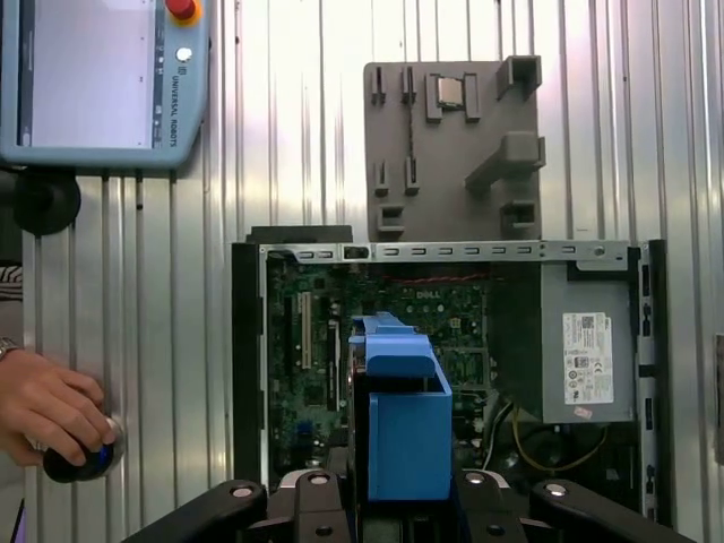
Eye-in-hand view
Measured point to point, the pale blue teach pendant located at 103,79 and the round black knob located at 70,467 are 43cm apart.
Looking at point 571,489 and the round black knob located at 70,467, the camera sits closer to point 571,489.
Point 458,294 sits 52cm from the camera.
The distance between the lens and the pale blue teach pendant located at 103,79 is 51cm.
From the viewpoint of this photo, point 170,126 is 50cm away.
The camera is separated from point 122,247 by 53cm.
